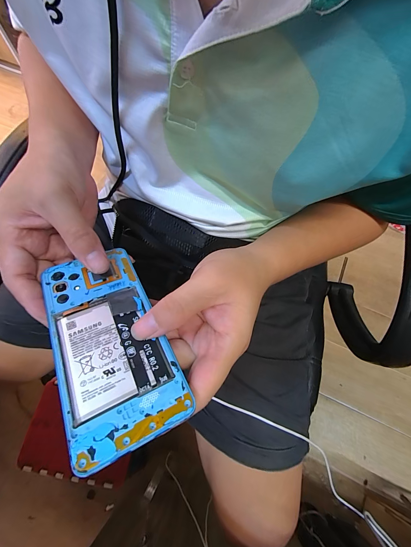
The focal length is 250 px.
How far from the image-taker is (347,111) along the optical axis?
0.16 m

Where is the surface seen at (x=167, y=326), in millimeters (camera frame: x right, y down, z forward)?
(-26, 37, 173)

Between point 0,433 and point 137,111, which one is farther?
point 0,433

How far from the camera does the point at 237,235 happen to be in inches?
12.15

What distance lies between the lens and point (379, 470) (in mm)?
771

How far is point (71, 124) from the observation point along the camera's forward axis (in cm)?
26.0

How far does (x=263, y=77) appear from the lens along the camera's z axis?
6.37 inches

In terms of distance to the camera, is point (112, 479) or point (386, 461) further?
point (386, 461)

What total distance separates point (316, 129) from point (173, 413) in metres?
0.21

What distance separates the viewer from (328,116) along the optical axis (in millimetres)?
167

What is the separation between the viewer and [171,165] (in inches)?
10.19

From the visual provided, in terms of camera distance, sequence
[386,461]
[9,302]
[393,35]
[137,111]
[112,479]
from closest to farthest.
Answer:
1. [393,35]
2. [137,111]
3. [9,302]
4. [112,479]
5. [386,461]

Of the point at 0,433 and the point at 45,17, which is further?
the point at 0,433

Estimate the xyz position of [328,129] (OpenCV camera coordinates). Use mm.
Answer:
(86, -101, 174)

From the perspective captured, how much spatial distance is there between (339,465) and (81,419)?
95.1 centimetres

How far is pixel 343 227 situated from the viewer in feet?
0.96

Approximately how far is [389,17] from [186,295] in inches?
7.39

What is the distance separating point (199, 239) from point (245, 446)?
0.27m

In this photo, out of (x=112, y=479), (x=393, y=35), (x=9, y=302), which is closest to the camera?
(x=393, y=35)

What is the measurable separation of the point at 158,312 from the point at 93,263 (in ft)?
0.24

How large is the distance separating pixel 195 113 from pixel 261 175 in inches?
2.95

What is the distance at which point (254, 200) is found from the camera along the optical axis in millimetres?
261

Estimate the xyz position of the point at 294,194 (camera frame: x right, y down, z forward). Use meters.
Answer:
(0.080, -0.071, 0.224)
